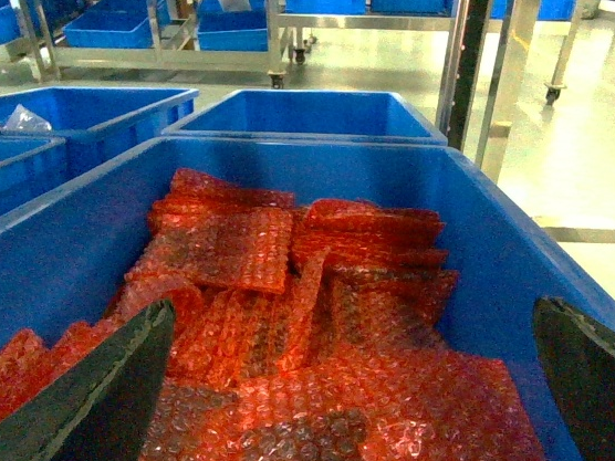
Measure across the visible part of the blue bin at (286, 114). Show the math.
Physical size ≈ 34.4 cm
Edge pixels: (196, 113), (425, 118)
Apparent size = √((425 - 196)² + (118 - 113)²) = 229 px
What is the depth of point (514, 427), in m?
0.221
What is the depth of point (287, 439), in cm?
21.7
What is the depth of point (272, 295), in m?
0.367
